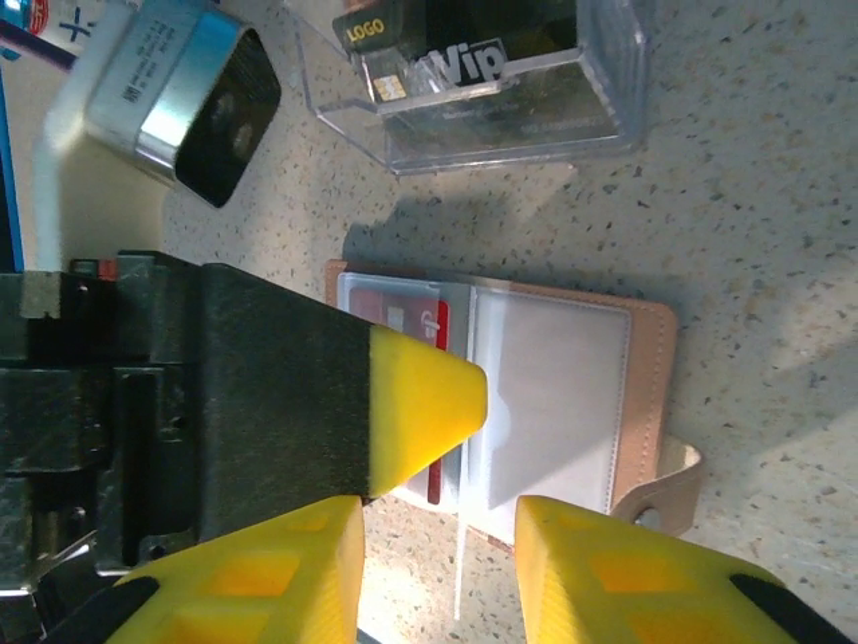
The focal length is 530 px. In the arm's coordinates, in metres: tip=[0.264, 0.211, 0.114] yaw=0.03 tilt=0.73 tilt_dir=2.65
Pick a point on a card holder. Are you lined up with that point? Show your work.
Card holder: at (654, 389)
Spot straight below the gripper: (617, 407)
Offset right in the image ≈ 0.011 m
Offset up in the image ≈ 0.007 m
Image right, in the arm's axes = (cos(yaw), sin(yaw)) = (cos(0.03), sin(0.03)) = (1.000, 0.030)
Image up, in the arm's axes = (-sin(yaw), cos(yaw)) = (-0.030, 1.000)
Move = offset right * image right + offset up * image up = 0.011 * (1.000, 0.030) + 0.007 * (-0.030, 1.000) = (0.011, 0.007) m
New position = tip + move = (0.264, 0.211) + (0.011, 0.007) = (0.275, 0.218) m
Length of the move = sqrt(0.011^2 + 0.007^2) = 0.013 m
Lined up (within 0.02 m)? 0.013 < 0.02, so yes
